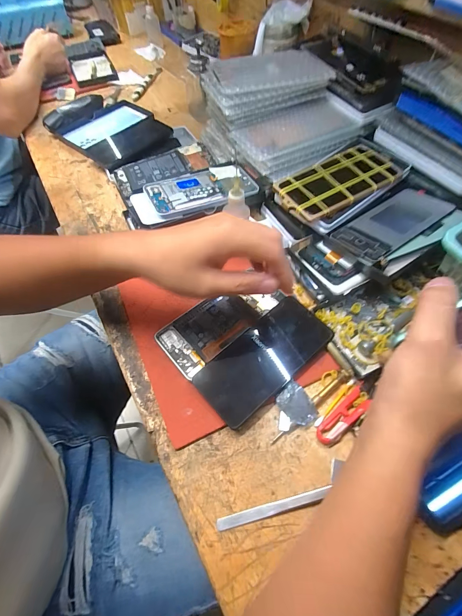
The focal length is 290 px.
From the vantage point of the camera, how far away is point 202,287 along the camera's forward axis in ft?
0.810

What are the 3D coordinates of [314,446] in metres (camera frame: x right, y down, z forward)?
(0.082, 0.136, 0.281)

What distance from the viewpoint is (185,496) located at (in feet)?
0.847

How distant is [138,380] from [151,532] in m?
0.189

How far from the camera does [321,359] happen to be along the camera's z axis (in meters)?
0.325

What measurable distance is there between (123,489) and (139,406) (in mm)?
179

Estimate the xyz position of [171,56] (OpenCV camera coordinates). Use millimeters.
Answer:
(-160, -671, 785)

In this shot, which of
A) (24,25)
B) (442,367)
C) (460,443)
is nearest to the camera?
(442,367)

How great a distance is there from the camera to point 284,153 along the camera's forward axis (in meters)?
0.408

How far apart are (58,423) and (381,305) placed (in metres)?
0.481

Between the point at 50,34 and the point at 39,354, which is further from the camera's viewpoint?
the point at 50,34

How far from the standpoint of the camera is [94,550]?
13.04 inches

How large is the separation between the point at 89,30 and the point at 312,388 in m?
1.126

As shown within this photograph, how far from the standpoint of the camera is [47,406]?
43.5 cm

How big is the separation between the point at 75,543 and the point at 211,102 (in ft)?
2.092

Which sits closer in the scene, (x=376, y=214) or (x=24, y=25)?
(x=376, y=214)

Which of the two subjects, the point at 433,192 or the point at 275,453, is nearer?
the point at 275,453

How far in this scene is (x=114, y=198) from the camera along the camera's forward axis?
48.8 cm

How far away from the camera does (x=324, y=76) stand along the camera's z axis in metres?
0.426

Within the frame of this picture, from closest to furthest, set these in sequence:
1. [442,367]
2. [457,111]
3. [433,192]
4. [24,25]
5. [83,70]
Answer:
[442,367], [457,111], [433,192], [83,70], [24,25]

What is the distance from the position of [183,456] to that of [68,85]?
0.837 meters

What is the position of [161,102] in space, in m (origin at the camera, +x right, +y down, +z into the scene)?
(-0.151, -0.444, 0.632)

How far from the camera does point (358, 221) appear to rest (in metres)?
0.380
